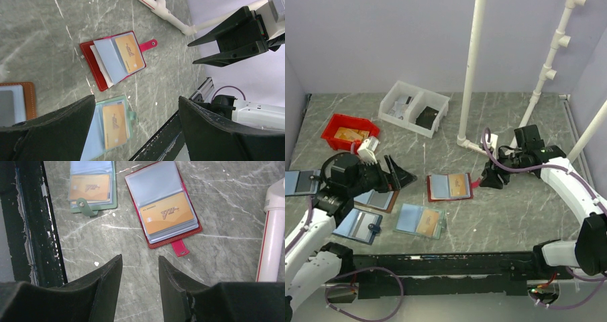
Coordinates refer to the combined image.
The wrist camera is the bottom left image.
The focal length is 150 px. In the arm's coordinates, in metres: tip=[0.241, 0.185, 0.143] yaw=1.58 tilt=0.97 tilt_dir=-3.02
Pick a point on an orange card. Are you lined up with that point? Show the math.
Orange card: at (166, 213)
Going straight down, the gripper lands at: (153, 256)
Gap right in the picture ≈ 0.026 m
Gap up in the picture ≈ 0.079 m
Picture right, in the arm's axes = (cos(yaw), sin(yaw)) = (cos(1.58), sin(1.58)) = (-0.009, 1.000)
Picture up, in the arm's axes = (-sin(yaw), cos(yaw)) = (-1.000, -0.009)
Move = gap right × picture right + gap up × picture up = 0.026 × (-0.009, 1.000) + 0.079 × (-1.000, -0.009) = (-0.079, 0.025) m
Goal = tip + move = (0.241, 0.185) + (-0.079, 0.025) = (0.162, 0.210) m
Distance to move = √((-0.079)² + 0.025²) = 0.083 m
Lined up (within 0.02 m)? 0.083 ≥ 0.02, so no
